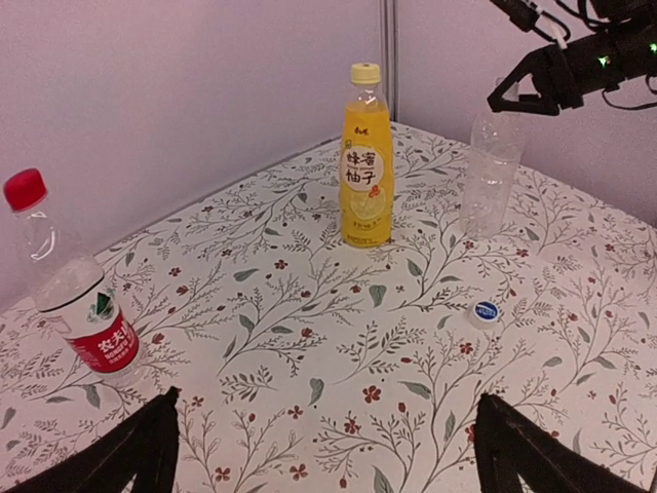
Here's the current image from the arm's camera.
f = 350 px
Operator: If the labelled bottle at 365,151 and the red cap at 26,187 are sorted by x with reverse=True, which ends up last, the labelled bottle at 365,151 or the red cap at 26,187?
Robot: the red cap
Operator: Moving at the same steady speed straight from the camera, which could the gripper reach first, the red cap at 26,187 or the labelled bottle at 365,151?
Robot: the red cap
Operator: Should a rope on the red cap at 26,187 be pulled leftwards to centre it in the frame?
Robot: no
Operator: A robot ignoring depth compares the image sizes of the red cap at 26,187 and the labelled bottle at 365,151. Would it overestimate or underestimate the true size of the red cap at 26,187 relative to the labelled bottle at 365,151?
Robot: overestimate
